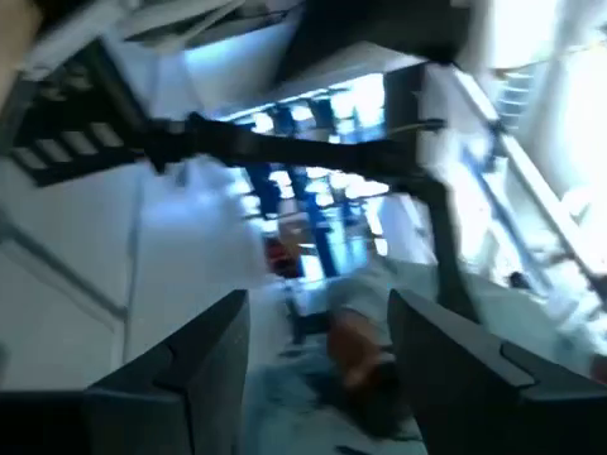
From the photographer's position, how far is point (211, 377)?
65mm

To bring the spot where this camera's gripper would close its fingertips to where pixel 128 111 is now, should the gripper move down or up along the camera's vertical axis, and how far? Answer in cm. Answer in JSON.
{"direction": "up", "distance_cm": 18.5}

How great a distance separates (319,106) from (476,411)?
5.076 metres

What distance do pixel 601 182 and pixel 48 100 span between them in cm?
331.3

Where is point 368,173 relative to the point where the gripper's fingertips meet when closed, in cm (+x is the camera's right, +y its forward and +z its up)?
(8.8, 49.0, 9.8)

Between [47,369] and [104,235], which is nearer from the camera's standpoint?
[47,369]

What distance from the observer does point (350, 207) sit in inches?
190.50

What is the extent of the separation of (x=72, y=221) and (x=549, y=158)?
3.459 meters

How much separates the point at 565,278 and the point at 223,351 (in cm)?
352.6

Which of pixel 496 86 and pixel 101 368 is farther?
pixel 496 86

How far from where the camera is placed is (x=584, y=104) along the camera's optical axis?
2.999 metres

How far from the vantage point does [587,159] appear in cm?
299.6

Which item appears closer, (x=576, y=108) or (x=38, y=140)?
(x=38, y=140)

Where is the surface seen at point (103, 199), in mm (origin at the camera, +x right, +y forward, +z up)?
(-1031, 2065, 146)

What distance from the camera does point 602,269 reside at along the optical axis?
2.624 metres

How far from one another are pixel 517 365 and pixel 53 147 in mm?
675

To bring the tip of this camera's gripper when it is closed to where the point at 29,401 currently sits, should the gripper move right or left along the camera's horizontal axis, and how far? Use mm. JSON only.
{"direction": "left", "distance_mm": 29}

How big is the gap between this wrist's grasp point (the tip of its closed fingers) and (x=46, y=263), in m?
1.766

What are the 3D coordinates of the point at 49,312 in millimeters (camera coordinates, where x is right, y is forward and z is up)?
(-963, 1507, -324)

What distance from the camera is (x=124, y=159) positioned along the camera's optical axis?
630mm

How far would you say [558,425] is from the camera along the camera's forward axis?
0.050 metres

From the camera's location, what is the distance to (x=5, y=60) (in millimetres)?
368

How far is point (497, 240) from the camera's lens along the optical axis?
3820mm

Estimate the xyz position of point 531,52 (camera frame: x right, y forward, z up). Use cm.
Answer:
(182.9, 333.5, 140.5)

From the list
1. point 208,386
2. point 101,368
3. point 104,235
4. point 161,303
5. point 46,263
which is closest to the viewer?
point 208,386

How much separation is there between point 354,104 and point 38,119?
467.8 centimetres

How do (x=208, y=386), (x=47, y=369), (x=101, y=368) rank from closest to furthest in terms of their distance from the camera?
(x=208, y=386) → (x=47, y=369) → (x=101, y=368)
